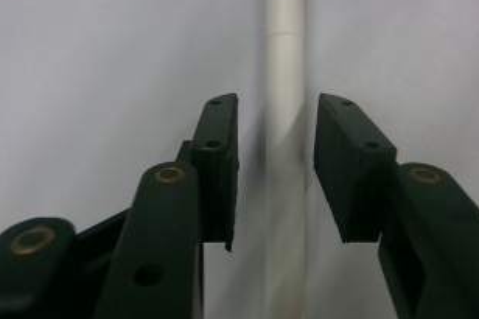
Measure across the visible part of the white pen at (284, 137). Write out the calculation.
Actual size ≈ 1.2 cm
Edge pixels: (266, 137), (305, 137)
Size in pixels = 305 − 266 = 39 px
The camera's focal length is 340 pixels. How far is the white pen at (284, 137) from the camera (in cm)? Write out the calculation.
Depth = focal length × actual size / size in pixels = 340 × 1.2 / 39 = 10.5 cm
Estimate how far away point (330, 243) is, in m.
0.118
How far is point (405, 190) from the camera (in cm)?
6.8
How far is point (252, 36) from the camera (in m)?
0.122
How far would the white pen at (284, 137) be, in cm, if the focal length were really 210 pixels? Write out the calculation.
Depth = focal length × actual size / size in pixels = 210 × 1.2 / 39 = 6.5 cm
